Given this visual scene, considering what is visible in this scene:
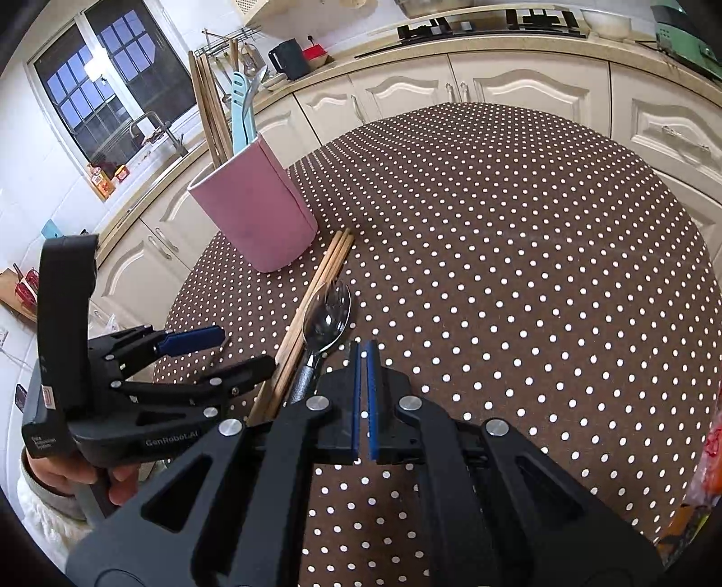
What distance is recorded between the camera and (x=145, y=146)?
1069 millimetres

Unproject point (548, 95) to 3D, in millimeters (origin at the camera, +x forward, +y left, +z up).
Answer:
(403, -406, 399)

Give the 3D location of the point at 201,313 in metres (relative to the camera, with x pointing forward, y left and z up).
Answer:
(0.256, 0.169, -0.036)

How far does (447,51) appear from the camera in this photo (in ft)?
1.584

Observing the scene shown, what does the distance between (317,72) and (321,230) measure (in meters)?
1.166

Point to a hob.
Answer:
[491,22]

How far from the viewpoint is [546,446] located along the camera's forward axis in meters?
0.088

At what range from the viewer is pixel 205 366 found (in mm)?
204

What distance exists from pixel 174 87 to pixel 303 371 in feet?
6.022

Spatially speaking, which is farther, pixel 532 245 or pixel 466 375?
pixel 532 245

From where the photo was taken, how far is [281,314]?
20.7 cm

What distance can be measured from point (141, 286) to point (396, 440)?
1.234 meters

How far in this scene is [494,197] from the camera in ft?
0.652

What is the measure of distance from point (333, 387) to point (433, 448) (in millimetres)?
40

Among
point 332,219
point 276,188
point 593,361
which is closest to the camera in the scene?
point 593,361

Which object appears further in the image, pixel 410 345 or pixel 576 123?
pixel 576 123

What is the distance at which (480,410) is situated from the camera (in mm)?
113

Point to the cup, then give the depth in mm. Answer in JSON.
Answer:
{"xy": [256, 203], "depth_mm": 203}

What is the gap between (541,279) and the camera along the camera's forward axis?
14.0 cm

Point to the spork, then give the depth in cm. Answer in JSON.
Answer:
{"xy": [326, 316], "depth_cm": 18.5}
